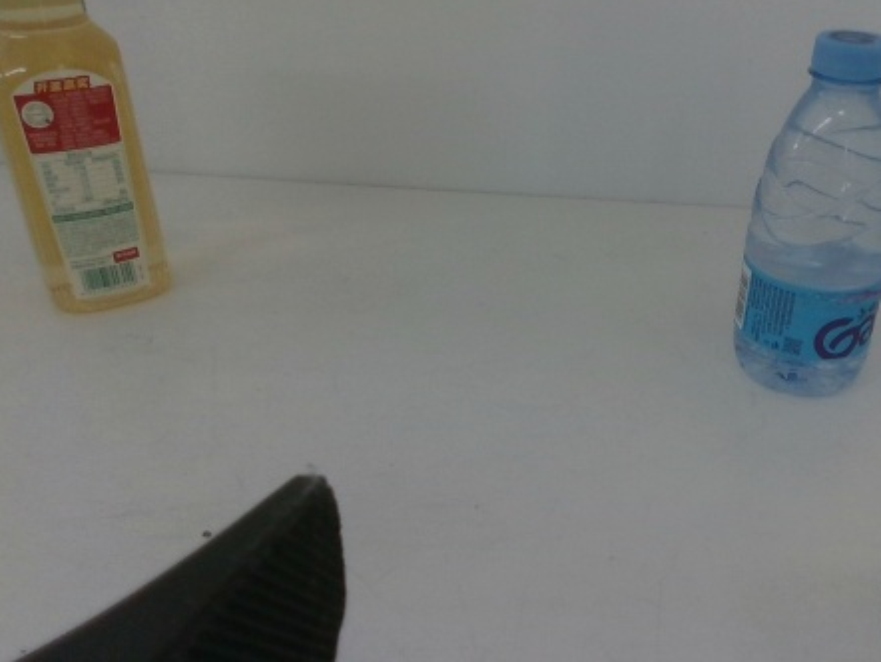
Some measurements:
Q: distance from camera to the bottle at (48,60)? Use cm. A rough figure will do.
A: 41
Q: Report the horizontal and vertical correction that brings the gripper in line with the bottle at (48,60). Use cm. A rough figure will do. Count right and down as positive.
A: -25, -3
